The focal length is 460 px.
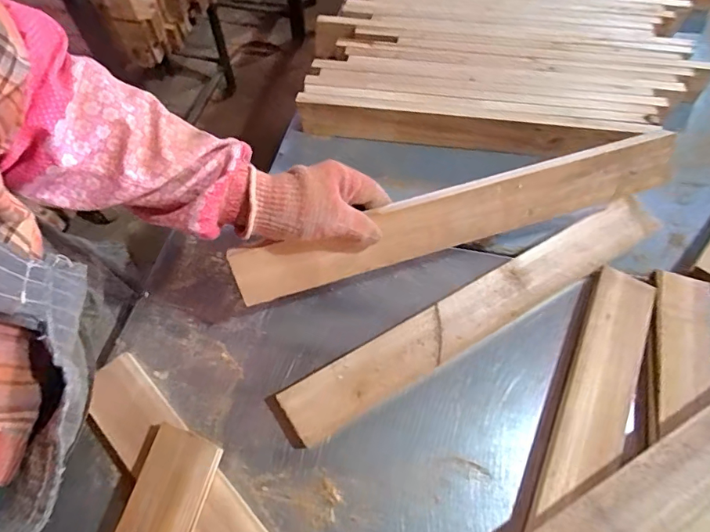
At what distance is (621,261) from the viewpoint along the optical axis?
573 millimetres

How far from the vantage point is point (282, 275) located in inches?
17.80

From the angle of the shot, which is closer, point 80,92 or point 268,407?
point 80,92

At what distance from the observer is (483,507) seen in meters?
0.429

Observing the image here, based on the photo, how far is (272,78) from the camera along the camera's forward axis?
198.7 centimetres

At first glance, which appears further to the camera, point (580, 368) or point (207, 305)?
point (207, 305)

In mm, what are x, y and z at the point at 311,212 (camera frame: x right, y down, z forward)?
(-38, -46, 394)

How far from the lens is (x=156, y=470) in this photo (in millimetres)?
404

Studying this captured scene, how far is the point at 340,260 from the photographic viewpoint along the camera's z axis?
18.03 inches

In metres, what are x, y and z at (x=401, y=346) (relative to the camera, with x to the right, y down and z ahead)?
(0.050, 0.085, 0.485)

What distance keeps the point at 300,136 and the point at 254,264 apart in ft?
0.986

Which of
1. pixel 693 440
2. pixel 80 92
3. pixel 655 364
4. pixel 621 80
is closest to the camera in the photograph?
pixel 80 92

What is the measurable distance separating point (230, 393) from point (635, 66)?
0.741 metres

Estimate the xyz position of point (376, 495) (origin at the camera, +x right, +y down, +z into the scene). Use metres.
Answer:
(0.021, 0.218, 0.434)

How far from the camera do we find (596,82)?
674 mm

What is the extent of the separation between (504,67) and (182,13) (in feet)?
2.753

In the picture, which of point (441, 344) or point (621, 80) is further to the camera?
point (621, 80)

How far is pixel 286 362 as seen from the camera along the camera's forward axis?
50.4cm

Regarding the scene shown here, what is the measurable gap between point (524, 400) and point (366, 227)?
243 millimetres

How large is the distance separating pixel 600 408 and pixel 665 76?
526mm

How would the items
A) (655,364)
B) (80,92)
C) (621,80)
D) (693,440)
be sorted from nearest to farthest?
(80,92) < (693,440) < (655,364) < (621,80)

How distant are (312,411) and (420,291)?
19.2 centimetres

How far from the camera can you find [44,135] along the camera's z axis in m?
0.296
